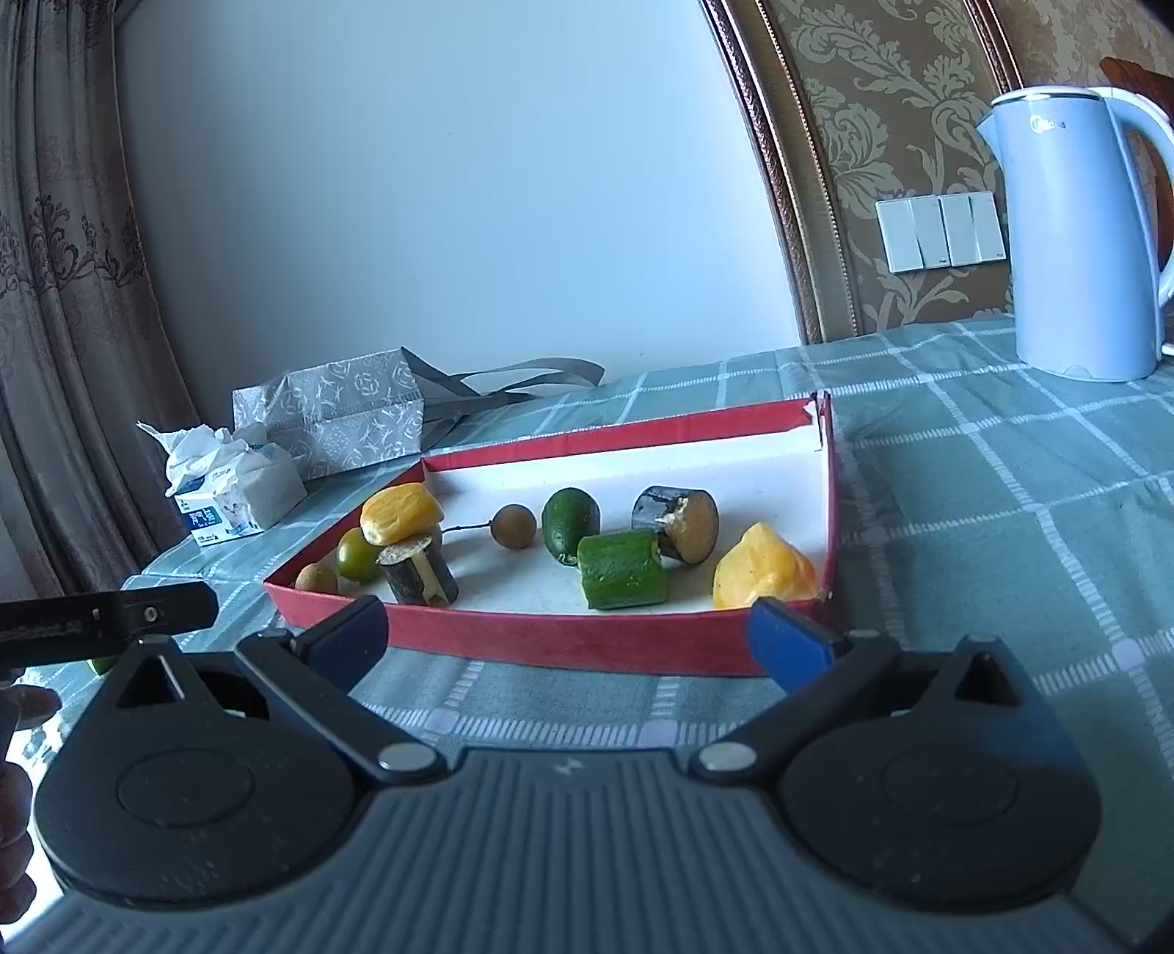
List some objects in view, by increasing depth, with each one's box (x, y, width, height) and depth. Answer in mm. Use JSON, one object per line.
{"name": "yellow fruit", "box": [713, 522, 105, 87], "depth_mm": 189}
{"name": "green cucumber piece", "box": [577, 528, 91, 82], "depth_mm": 223}
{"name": "dark purple eggplant piece", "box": [631, 486, 88, 79], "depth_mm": 239}
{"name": "dark purple eggplant piece", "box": [378, 531, 81, 74], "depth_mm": 269}
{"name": "green cucumber piece", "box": [542, 487, 58, 79], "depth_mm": 280}
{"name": "yellow fruit", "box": [360, 482, 84, 65], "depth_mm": 283}
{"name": "red shallow box", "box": [265, 394, 571, 282], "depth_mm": 312}
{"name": "green round fruit", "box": [336, 528, 46, 55], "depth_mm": 321}
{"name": "white light switch", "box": [969, 192, 38, 69], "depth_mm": 477}
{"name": "white light switch", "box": [940, 194, 41, 72], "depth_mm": 478}
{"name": "tissue pack", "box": [139, 423, 167, 123], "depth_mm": 488}
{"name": "white light switch", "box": [908, 196, 42, 73], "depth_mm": 505}
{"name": "white light switch", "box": [875, 200, 50, 74], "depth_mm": 513}
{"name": "silver patterned gift bag", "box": [233, 348, 371, 132], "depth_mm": 579}

